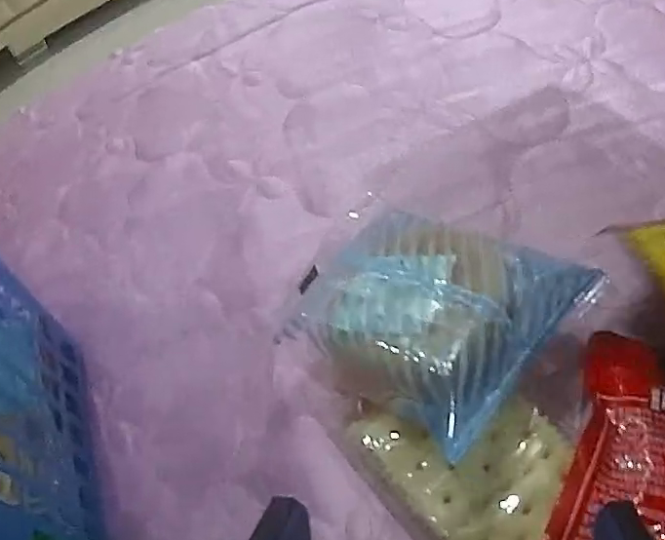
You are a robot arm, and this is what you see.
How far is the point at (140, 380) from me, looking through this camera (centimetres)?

19.1 cm

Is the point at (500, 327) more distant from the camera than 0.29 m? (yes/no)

No

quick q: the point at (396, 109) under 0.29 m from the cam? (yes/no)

Yes

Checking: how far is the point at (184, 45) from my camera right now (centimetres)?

29.8 cm

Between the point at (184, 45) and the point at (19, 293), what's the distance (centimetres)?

17.3 cm

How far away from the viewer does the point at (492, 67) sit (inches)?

9.0 in

